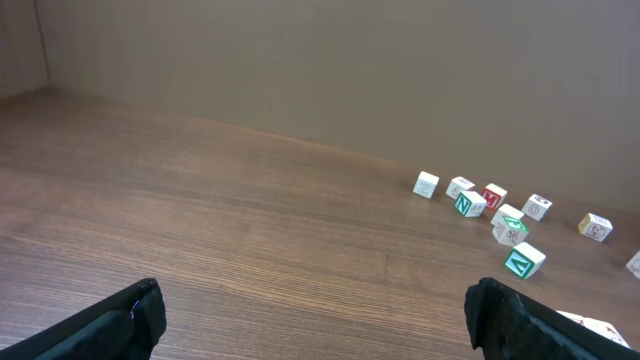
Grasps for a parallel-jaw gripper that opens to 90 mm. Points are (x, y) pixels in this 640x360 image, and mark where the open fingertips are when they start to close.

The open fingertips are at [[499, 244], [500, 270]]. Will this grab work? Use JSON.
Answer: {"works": false, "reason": "slips"}

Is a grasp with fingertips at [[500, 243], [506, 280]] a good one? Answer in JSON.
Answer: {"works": false, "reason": "slips"}

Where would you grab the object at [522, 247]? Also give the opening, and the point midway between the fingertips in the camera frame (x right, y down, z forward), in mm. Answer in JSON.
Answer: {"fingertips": [[500, 267], [548, 274]], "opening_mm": 67, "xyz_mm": [254, 112, 400]}

